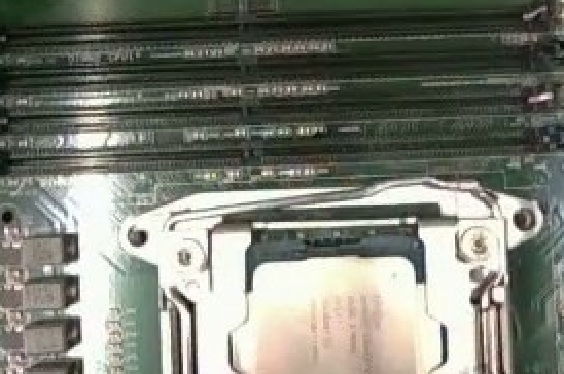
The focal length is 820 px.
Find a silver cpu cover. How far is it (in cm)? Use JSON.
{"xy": [311, 298], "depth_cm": 19.1}
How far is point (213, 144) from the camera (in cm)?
19.9
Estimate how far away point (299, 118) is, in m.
0.20
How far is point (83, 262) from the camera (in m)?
0.20
